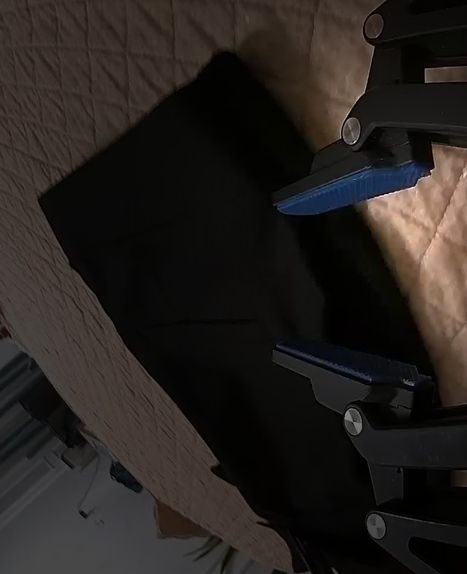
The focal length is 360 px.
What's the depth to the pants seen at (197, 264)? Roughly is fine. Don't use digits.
seven inches
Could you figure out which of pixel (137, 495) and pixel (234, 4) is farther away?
pixel (137, 495)
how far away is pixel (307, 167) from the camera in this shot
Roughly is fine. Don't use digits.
five inches
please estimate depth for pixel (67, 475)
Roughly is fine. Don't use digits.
one hundred eighteen inches
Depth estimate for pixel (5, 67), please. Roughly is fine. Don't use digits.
eight inches
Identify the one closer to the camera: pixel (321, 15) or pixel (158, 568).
pixel (321, 15)
